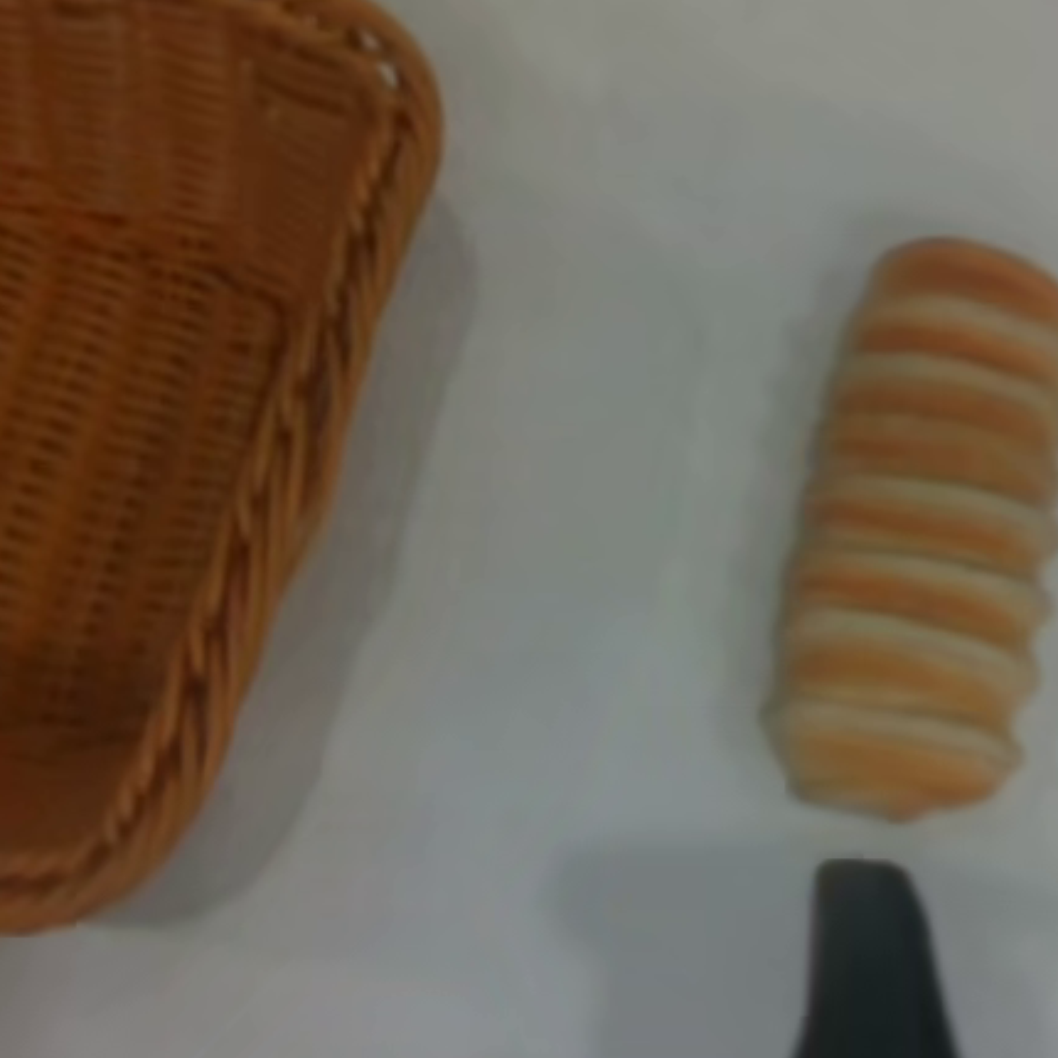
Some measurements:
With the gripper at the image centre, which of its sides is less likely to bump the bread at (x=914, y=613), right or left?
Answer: Left.
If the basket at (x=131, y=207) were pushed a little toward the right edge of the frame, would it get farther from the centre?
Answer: No.
